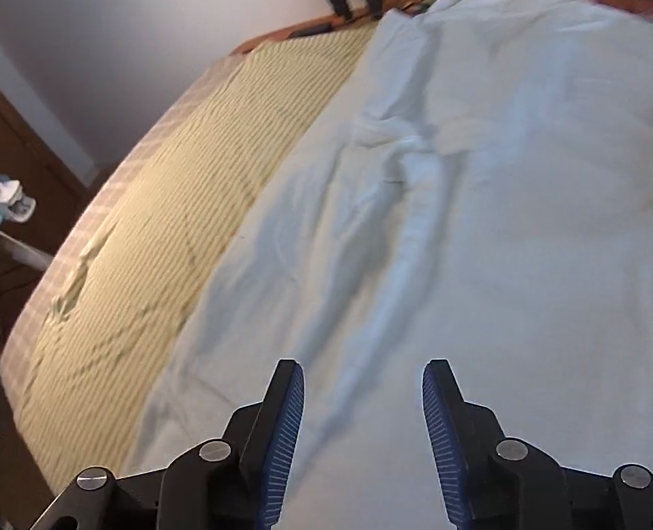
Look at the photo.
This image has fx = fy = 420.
Seen from the camera, which is farther off, the spot at (514, 507) or the shirt at (574, 252)?
1) the spot at (514, 507)
2) the shirt at (574, 252)
=> 2
Can you tell if the spot at (438, 13) is more than 7 in away from the camera?
1) No
2) Yes
=> 2
What's the depth to the spot at (28, 76)?
1) 45.5 in
2) 26.3 in
3) 8.8 in
4) 15.2 in
=> 1
Estimate the extra distance from the camera to the spot at (44, 188) compared with the spot at (577, 137).
1) 44.7 in
2) 71.0 in
3) 28.2 in
4) 17.8 in
=> 1
I want to know how far the spot at (28, 76) is from the shirt at (574, 252).
1) 68.2 in
2) 145.8 in
=> 1
Depth to the spot at (597, 318), please.
1) 3.7 in
2) 5.9 in
3) 2.3 in
4) 1.4 in
=> 2
